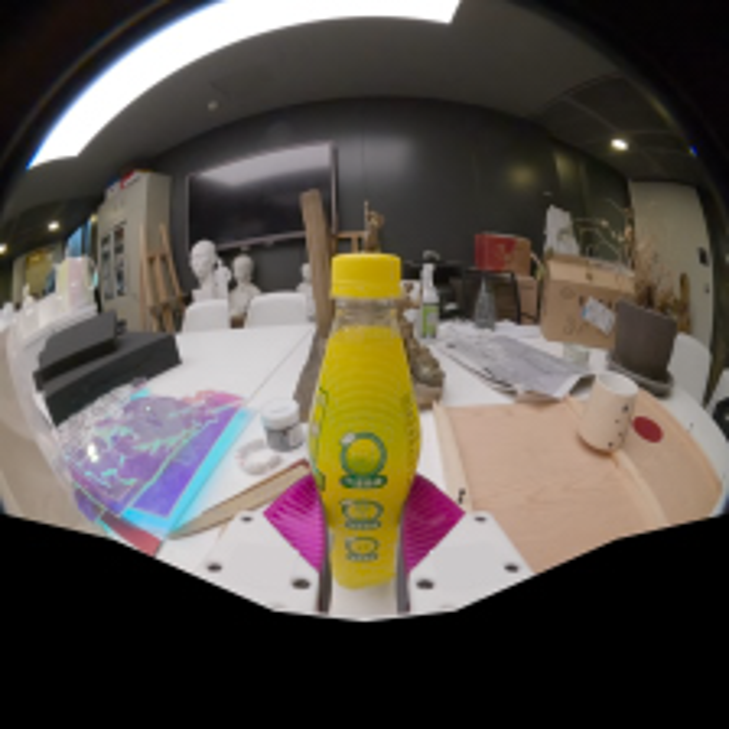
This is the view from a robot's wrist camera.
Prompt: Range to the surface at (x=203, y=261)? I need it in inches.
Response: It's roughly 79.9 inches from the lens.

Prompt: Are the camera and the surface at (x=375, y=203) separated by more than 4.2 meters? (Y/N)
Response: N.

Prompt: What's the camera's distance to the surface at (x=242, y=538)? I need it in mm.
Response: It's about 79 millimeters away.

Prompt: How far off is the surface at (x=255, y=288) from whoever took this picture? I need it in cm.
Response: Close to 230.7 centimeters.

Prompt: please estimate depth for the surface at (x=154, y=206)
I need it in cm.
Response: 185.2 centimeters from the camera.

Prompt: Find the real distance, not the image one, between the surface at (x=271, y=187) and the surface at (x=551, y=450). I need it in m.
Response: Roughly 2.639 meters.

